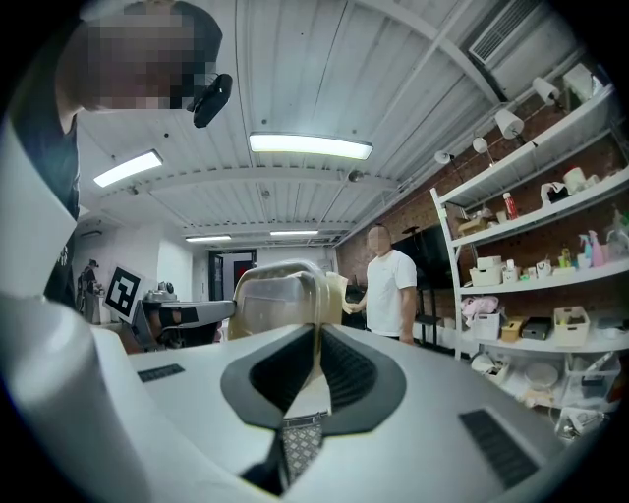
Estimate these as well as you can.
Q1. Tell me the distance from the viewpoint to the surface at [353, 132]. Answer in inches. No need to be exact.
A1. The camera is 56 in from the surface at [353, 132].

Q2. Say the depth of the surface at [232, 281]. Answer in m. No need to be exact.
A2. Depth: 4.60 m.

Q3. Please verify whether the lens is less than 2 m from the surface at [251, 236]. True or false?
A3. False

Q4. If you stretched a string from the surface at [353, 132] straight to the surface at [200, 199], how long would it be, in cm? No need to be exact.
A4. They're about 276 cm apart.

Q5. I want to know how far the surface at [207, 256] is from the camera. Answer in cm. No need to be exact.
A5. That's 440 cm.

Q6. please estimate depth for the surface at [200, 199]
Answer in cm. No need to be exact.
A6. It's 224 cm away.

